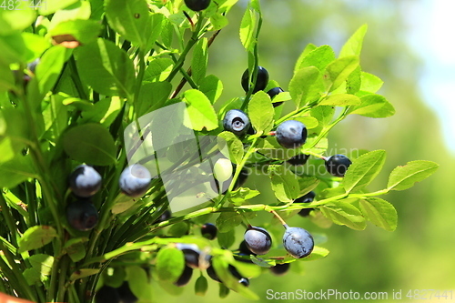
1. How long is the green leaf @ (106, 68) in actual size (cm)? Just the number.
1.7
2. how wide the green leaf @ (106, 68) is (cm)? Just the number.
1.2
3. Based on this photo, what's the distance between the green leaf @ (106, 68) and the blueberry @ (85, 181) (cm)? Just the number.
2.9
4. I'm trying to tell which is farther from the camera, the leaf with serrated edge @ (410, 174) or the blueberry @ (85, 181).
leaf with serrated edge
5. Where along the depth axis is the green leaf @ (106, 68), counting from the camera (cm)? Just the number.
16.6
